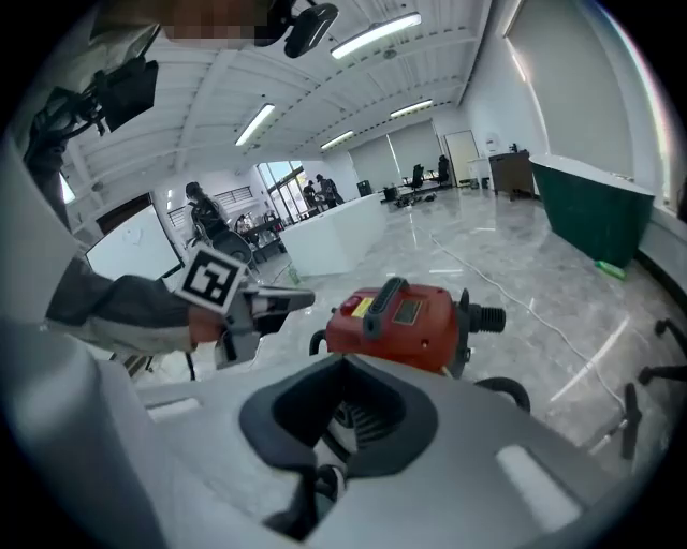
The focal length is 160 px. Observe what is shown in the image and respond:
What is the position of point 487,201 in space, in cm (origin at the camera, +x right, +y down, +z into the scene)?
(239.9, -122.9, 209.4)

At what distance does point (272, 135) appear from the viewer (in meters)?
3.038

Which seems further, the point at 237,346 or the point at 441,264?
the point at 441,264

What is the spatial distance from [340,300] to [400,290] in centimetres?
89.7

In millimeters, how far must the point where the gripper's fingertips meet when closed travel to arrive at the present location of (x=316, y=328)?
942

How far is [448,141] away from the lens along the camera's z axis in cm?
382.6

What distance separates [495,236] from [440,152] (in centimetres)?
553.0

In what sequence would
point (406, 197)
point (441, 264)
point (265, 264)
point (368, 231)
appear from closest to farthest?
point (441, 264)
point (368, 231)
point (265, 264)
point (406, 197)

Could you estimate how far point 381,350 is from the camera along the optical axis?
0.771 feet

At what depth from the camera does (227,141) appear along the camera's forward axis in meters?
2.335

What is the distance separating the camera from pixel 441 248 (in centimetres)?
129.9

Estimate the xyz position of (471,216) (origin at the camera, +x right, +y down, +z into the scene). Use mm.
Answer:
(1622, -742, 1729)

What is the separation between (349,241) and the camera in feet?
5.046

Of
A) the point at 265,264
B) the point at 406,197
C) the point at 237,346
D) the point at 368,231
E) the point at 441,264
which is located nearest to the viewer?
the point at 237,346

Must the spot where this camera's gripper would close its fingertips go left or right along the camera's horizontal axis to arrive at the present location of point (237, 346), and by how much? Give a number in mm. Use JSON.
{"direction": "left", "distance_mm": 141}

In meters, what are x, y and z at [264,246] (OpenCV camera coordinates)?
(-2.003, -0.659, 3.662)

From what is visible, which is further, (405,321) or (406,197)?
(406,197)

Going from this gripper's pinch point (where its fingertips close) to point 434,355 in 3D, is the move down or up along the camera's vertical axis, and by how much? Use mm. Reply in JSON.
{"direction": "down", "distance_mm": 65}

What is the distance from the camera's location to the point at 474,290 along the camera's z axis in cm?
76.1

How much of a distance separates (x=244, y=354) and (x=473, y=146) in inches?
263.76

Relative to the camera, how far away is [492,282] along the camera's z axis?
2.432 feet

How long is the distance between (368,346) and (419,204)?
158.07 inches

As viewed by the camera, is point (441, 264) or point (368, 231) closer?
point (441, 264)

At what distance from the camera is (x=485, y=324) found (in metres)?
0.237

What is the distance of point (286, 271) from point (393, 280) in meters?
2.232

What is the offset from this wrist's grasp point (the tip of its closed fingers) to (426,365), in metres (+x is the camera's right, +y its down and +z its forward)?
(0.123, 0.081, 0.095)

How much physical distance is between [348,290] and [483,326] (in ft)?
3.440
